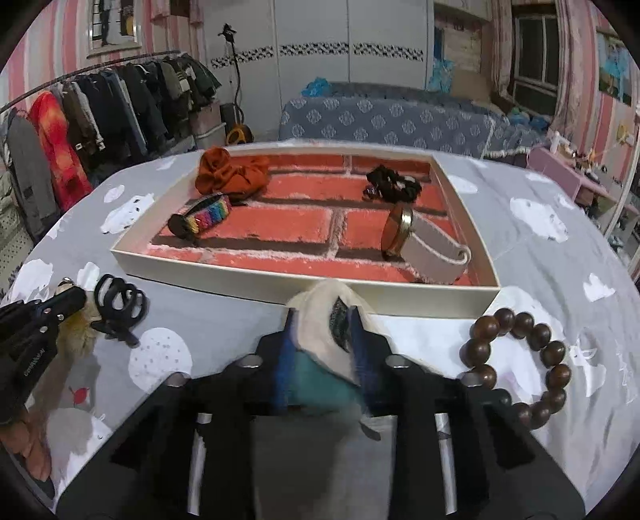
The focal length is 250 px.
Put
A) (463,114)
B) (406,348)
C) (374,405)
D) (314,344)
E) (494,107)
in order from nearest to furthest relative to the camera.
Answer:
(374,405) < (314,344) < (406,348) < (463,114) < (494,107)

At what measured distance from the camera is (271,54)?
93.63 inches

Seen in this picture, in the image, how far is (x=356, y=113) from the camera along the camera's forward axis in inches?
46.74

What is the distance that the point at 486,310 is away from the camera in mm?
153

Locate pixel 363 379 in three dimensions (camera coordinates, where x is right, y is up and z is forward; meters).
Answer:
(0.015, -0.042, 0.075)

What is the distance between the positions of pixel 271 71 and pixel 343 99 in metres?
2.198

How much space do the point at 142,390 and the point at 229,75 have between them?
12.079 feet

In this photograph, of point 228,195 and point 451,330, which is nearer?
point 451,330

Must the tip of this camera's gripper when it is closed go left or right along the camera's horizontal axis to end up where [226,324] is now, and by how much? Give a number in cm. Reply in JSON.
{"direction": "left", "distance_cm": 6.7}

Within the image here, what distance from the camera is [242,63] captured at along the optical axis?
2442 mm

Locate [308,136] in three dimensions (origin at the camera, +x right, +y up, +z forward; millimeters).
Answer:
(-63, 669, 1285)

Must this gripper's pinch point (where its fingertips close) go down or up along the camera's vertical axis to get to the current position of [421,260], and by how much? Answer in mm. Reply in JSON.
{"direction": "up", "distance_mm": 33}

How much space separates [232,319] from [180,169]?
0.365 m

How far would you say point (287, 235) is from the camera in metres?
0.229

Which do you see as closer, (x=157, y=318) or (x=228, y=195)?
(x=157, y=318)

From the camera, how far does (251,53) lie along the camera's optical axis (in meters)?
2.354

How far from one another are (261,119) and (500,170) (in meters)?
3.353

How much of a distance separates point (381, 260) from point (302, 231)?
0.259ft

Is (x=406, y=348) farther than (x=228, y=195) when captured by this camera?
No

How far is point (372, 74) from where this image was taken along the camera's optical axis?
2494 millimetres

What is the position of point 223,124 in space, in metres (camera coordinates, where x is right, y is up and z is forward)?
(-1.204, 1.633, 2.631)

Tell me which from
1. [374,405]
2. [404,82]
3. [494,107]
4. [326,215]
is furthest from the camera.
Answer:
[404,82]

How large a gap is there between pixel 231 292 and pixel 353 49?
3388 millimetres

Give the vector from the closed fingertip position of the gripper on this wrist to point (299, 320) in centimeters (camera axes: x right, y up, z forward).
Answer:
(-1.0, 0.7, -2.0)

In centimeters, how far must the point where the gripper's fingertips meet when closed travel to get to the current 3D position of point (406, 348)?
6.0

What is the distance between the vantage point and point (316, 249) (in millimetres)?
213

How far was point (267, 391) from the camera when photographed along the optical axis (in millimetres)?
65
